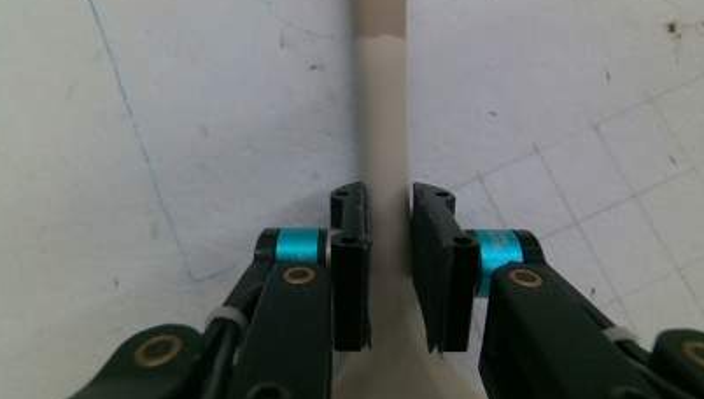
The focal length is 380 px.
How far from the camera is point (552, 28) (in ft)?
0.406

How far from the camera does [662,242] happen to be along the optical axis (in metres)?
0.111

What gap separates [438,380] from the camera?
84 millimetres

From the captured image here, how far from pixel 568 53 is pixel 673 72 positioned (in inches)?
1.30

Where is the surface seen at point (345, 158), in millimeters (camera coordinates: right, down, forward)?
(-2, -13, 118)

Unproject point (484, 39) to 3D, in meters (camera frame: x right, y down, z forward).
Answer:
(0.043, -0.053, 0.124)

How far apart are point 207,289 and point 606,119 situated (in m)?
0.134

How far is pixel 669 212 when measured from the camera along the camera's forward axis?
4.43 inches

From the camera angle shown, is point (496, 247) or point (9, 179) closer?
point (496, 247)

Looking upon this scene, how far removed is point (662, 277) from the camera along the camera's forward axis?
4.32 inches

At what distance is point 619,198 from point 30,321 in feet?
0.596

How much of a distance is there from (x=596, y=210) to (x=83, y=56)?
0.174 m

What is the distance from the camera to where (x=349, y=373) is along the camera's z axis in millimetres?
86

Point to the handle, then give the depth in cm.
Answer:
(379,119), 10.3 cm

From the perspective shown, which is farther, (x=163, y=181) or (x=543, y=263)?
(x=163, y=181)

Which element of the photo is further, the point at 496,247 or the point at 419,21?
the point at 419,21

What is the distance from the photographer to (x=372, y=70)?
102 mm

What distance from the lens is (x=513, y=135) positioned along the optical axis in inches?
4.65
